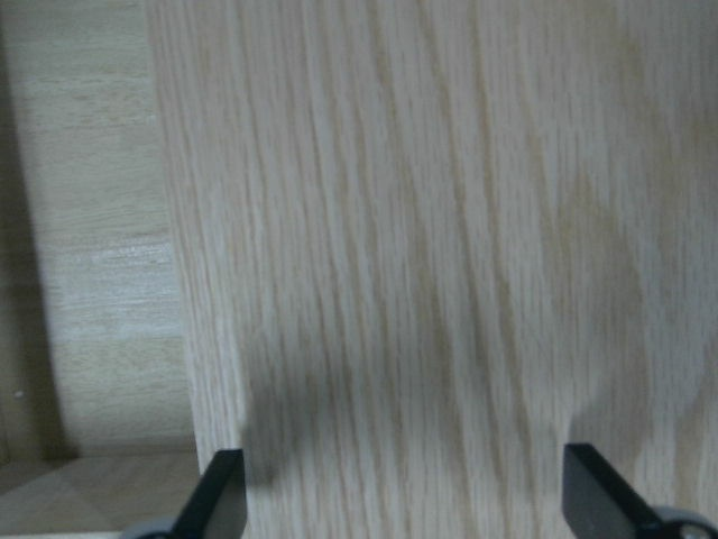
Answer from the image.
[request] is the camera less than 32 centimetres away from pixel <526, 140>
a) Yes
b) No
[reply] a
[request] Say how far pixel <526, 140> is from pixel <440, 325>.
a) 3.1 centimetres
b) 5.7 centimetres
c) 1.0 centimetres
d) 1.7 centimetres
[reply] b
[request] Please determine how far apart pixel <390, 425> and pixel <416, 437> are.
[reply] 0.9 centimetres
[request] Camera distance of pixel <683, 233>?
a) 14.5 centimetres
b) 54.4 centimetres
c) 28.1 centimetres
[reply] a
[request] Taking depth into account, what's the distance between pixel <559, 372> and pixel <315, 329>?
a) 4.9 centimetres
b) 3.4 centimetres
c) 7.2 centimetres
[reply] c
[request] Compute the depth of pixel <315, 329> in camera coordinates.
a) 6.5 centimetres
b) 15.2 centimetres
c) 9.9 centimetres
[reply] b
